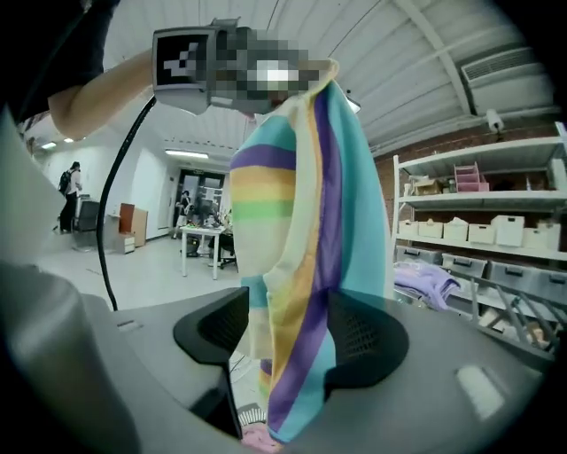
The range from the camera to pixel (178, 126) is 2.13 metres.
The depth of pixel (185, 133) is 2.43 metres.
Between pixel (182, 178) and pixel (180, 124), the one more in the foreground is pixel (180, 124).
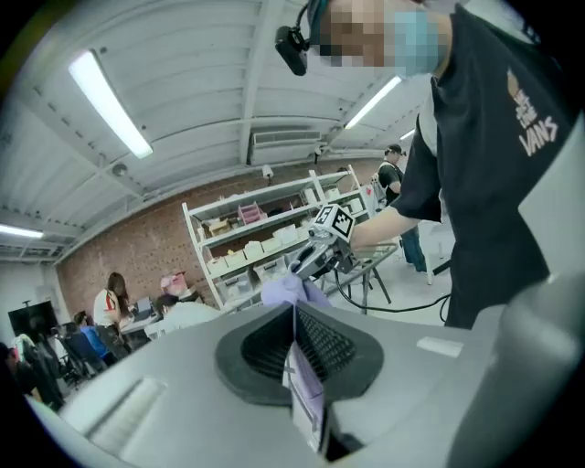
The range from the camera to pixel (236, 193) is 2.36 metres.
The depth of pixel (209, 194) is 2.19 metres.
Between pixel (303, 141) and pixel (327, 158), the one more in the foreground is pixel (303, 141).
